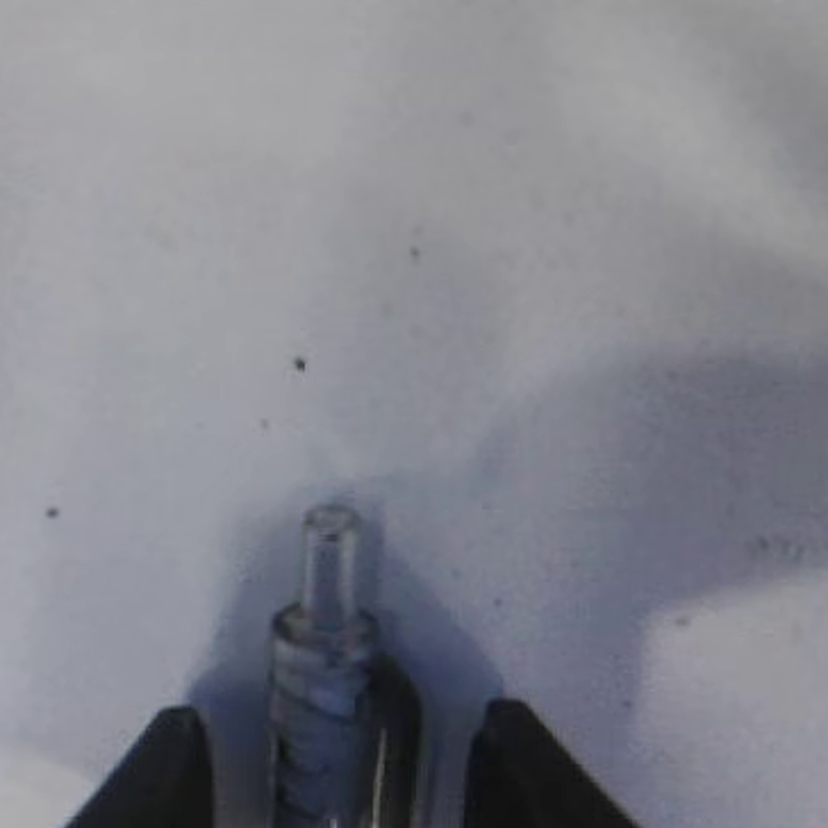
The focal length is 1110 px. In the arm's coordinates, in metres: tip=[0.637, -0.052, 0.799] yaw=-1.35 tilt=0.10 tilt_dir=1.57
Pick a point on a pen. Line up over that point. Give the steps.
Pen: pixel (326, 788)
Spot straight below the gripper: (329, 736)
Gap right in the picture ≈ 0.000 m
Gap up in the picture ≈ 0.001 m
Picture right, in the arm's axes = (cos(yaw), sin(yaw)) = (cos(-1.35), sin(-1.35)) = (0.219, -0.976)
Picture up, in the arm's axes = (-sin(yaw), cos(yaw)) = (0.976, 0.219)
Move = gap right × picture right + gap up × picture up = 0.000 × (0.219, -0.976) + 0.001 × (0.976, 0.219) = (0.001, 0.000) m
Target = tip + move = (0.637, -0.052) + (0.001, 0.000) = (0.638, -0.052) m
Length of the move = √(0.001² + 0.000²) = 0.001 m
Lined up before moving (within 0.02 m)? 0.001 < 0.02, so yes
